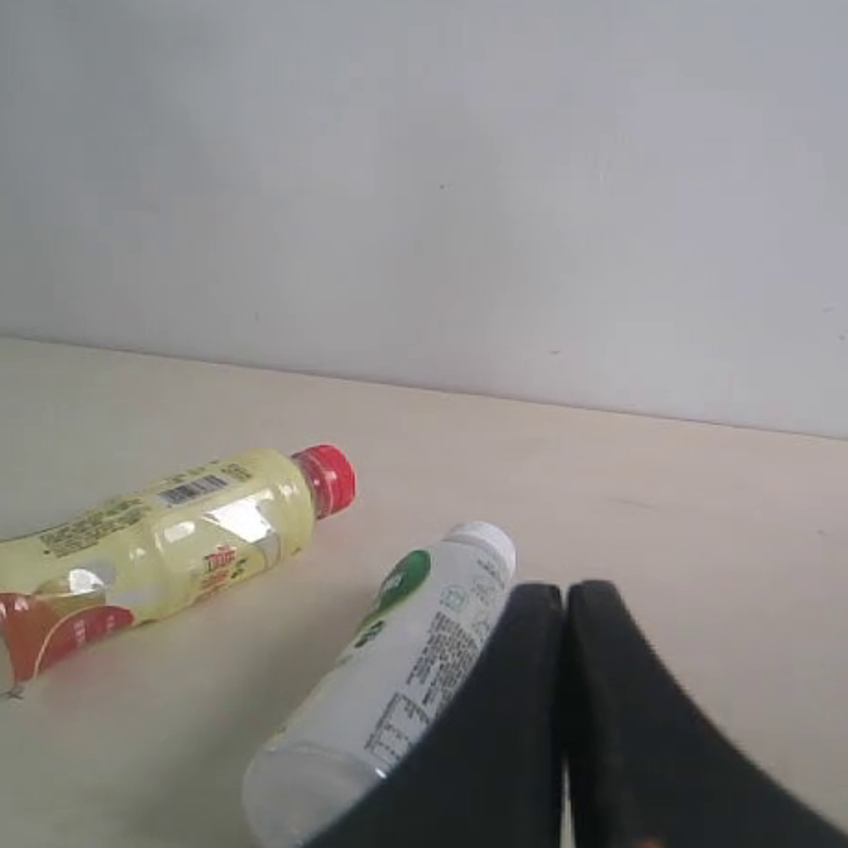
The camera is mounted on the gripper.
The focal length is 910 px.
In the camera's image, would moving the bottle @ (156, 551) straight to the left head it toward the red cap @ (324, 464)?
no

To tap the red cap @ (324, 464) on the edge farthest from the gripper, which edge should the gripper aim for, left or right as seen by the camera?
left

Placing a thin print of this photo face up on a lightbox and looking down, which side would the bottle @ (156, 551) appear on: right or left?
left

